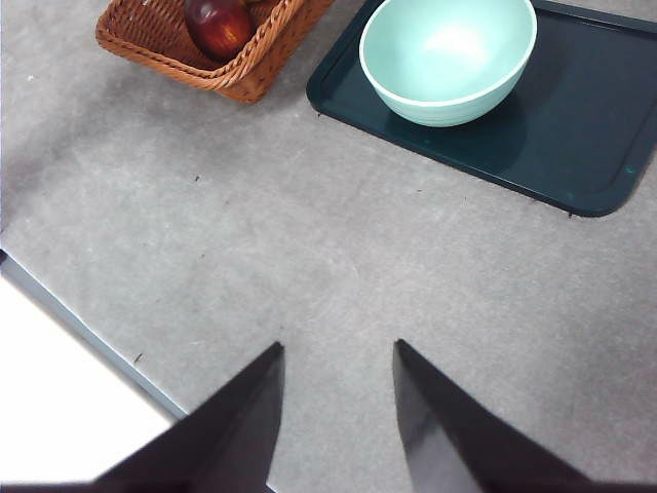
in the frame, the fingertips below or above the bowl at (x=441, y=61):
below
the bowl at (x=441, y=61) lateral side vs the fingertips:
right
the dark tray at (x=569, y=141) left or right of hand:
right
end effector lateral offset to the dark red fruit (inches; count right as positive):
-4.0
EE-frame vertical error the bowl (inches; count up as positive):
+3.0
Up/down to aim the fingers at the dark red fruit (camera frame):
up
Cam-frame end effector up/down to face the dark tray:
up
